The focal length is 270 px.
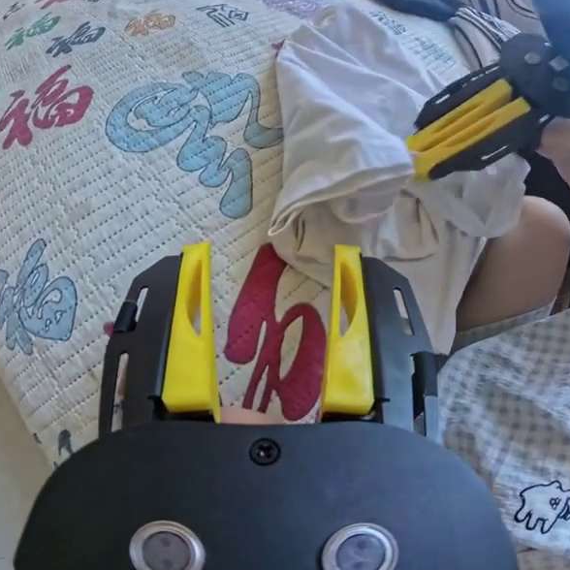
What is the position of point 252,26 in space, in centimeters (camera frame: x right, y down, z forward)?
(-4.0, -33.6, 25.1)

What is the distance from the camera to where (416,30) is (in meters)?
0.356

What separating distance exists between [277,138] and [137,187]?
0.443 feet

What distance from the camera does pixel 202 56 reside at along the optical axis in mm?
226

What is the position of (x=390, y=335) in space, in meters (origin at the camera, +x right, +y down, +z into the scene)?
(0.033, 0.017, 0.082)

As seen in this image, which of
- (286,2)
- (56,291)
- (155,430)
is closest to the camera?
(155,430)

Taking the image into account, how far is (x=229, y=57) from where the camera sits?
0.234 m

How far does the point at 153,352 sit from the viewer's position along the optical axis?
0.244ft

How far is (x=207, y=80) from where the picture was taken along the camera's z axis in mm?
223

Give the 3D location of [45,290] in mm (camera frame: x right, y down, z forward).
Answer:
(-172, 12, 151)

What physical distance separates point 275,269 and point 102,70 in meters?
0.297

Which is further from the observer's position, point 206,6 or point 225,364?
point 206,6

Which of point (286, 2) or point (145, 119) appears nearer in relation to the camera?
point (145, 119)

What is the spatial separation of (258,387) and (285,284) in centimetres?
7.6

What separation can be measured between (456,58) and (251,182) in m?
0.564

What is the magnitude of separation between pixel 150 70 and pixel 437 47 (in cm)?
54.9

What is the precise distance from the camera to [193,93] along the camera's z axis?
0.218m

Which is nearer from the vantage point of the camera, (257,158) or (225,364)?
(225,364)

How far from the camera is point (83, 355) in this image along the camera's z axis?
0.150 metres

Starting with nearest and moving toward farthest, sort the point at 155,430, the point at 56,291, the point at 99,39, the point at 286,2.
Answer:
the point at 155,430 < the point at 56,291 < the point at 99,39 < the point at 286,2

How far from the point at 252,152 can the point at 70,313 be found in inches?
7.77

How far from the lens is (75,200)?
6.72 inches

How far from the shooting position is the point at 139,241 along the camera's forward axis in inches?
7.01
